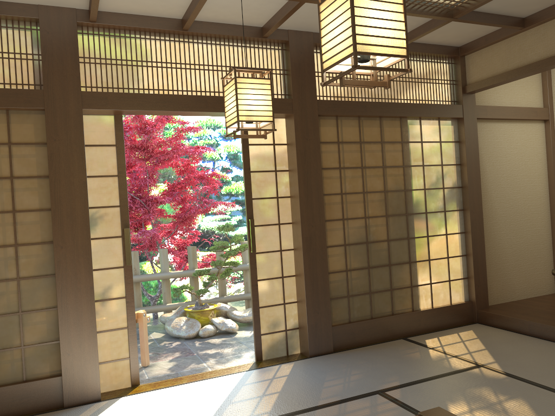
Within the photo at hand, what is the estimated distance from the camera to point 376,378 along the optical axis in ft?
12.2

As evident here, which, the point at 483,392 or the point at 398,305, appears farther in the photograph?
the point at 398,305

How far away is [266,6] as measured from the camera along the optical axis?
385 centimetres

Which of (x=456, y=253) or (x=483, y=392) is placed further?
(x=456, y=253)

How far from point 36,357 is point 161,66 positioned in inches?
97.2

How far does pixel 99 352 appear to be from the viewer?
3.86 meters

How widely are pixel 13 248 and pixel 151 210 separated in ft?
10.7

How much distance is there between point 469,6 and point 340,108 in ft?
4.47

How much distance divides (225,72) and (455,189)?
279 cm

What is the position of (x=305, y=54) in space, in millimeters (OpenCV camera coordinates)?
(263, -1416, 4445)

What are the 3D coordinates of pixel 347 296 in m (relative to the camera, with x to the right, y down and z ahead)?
(0.67, 0.86, 4.65)

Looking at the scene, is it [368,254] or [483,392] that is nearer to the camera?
[483,392]

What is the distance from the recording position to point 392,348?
14.6 ft

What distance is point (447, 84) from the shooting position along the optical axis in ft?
17.2

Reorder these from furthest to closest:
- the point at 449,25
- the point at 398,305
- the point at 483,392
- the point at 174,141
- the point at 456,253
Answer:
the point at 174,141 → the point at 456,253 → the point at 398,305 → the point at 449,25 → the point at 483,392

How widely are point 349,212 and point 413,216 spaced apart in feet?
2.55

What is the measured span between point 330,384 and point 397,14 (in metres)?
2.86

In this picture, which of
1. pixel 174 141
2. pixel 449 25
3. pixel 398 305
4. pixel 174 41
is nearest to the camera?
pixel 174 41

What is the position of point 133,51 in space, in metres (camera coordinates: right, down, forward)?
(-1.17, -1.28, 3.91)

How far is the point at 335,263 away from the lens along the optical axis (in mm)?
4620

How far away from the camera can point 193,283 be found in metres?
6.78

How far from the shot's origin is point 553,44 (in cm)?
430

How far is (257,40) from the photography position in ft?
14.2
